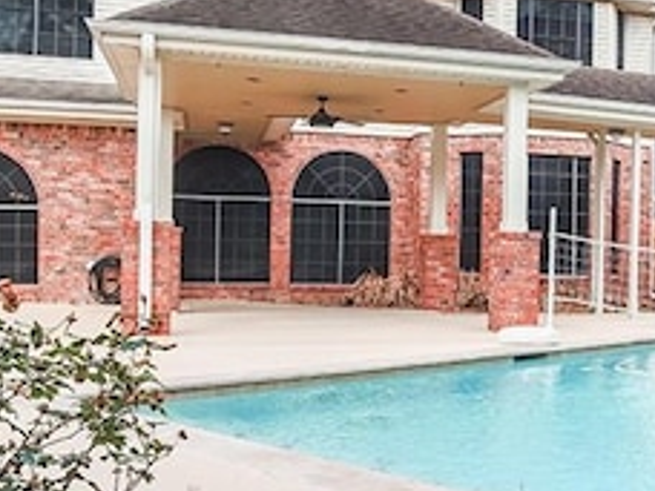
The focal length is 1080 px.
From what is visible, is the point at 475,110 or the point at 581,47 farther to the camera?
the point at 581,47

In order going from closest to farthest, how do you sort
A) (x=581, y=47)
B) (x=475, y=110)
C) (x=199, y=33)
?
(x=199, y=33)
(x=475, y=110)
(x=581, y=47)

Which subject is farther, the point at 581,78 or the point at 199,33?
the point at 581,78

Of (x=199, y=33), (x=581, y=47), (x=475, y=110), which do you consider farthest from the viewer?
(x=581, y=47)

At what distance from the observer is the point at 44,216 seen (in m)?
19.9

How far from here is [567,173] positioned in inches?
862

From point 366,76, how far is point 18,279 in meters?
8.65

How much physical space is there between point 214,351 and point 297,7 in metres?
4.56

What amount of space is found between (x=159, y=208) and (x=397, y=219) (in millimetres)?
7160

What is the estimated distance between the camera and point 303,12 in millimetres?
13776

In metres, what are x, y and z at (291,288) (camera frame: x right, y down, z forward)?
(-0.63, 0.86, 21.68)

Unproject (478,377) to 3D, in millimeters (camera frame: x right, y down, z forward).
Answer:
(1653, 1445, 11656)

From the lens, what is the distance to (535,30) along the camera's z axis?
21.6 metres

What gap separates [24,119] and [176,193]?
3.42 metres

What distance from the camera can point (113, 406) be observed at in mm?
2511

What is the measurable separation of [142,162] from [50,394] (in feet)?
37.3

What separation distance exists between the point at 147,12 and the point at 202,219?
9.07 meters

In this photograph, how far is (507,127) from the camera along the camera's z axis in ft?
46.8

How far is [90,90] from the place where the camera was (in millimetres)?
20758

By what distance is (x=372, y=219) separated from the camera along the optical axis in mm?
22030

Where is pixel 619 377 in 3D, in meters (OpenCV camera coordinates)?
(3.28, 1.49, 11.78)

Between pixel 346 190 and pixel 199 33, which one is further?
pixel 346 190

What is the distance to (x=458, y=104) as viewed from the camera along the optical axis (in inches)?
662
